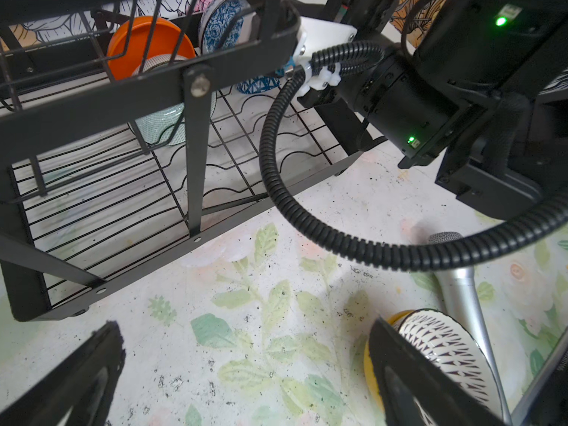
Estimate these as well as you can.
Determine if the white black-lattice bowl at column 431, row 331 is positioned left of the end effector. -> no
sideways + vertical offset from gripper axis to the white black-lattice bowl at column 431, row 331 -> right: 199 mm and down: 155 mm
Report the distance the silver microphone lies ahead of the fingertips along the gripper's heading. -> around 169 mm
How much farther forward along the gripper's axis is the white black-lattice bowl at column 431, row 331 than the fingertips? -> around 114 mm
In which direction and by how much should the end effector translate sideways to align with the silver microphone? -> right: 264 mm
